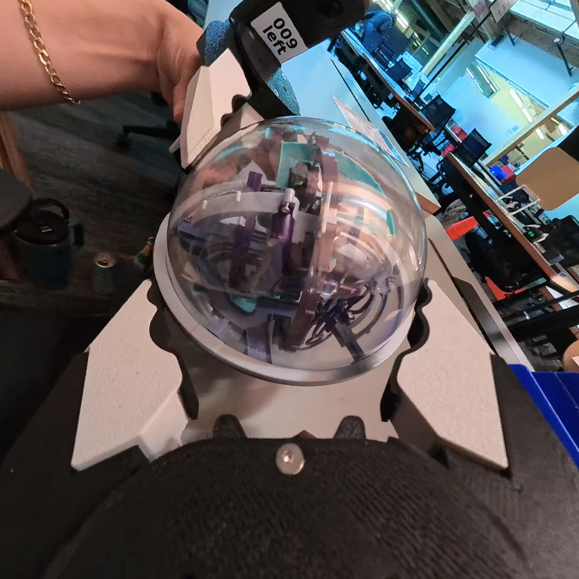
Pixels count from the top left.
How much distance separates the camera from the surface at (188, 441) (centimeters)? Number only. 14.8
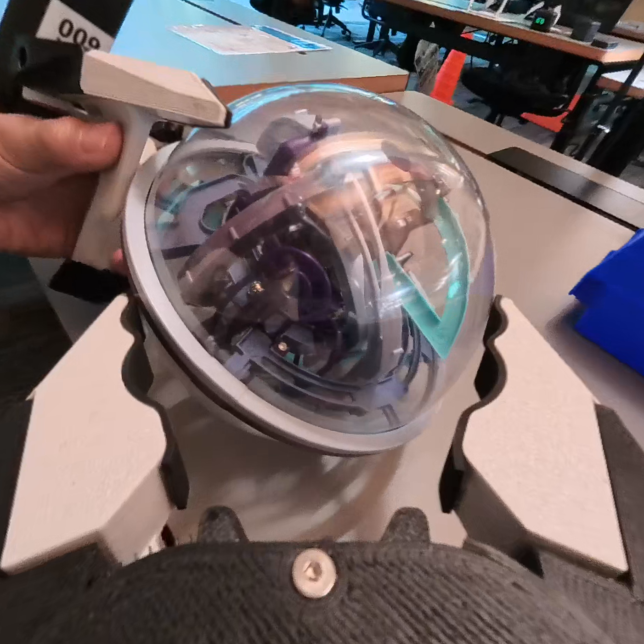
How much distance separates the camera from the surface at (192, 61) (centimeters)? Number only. 57.9
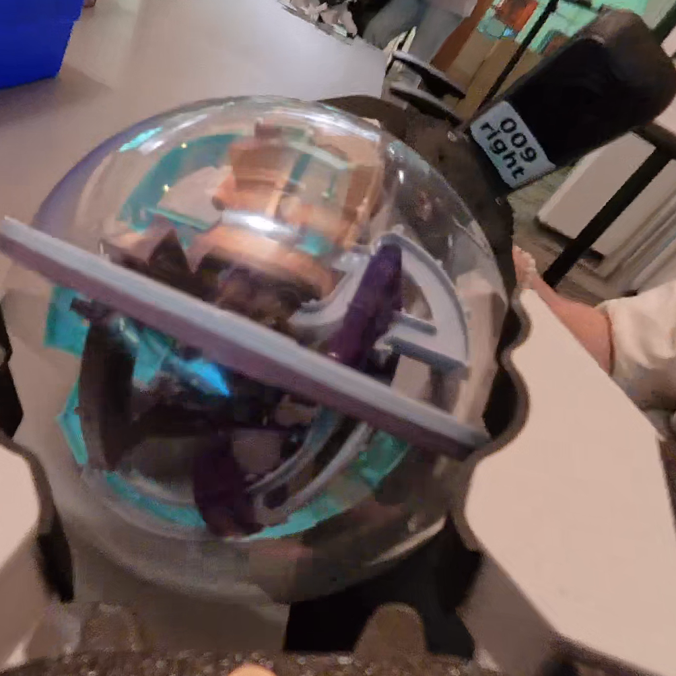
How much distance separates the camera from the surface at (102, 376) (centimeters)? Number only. 11.3
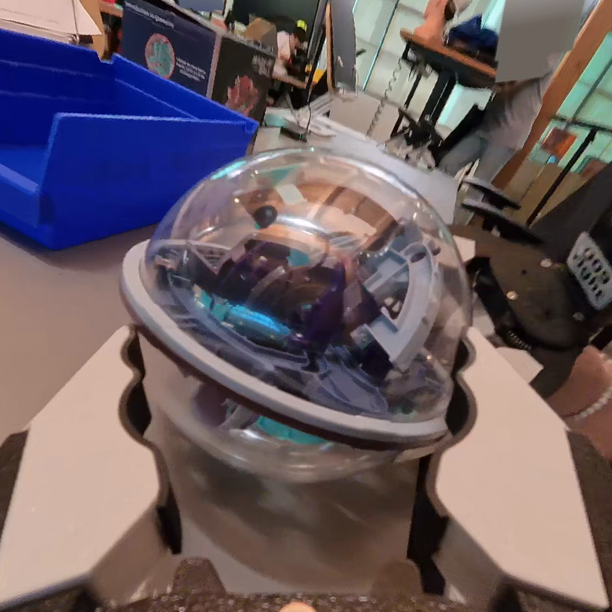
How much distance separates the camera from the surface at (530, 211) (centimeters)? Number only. 507.5
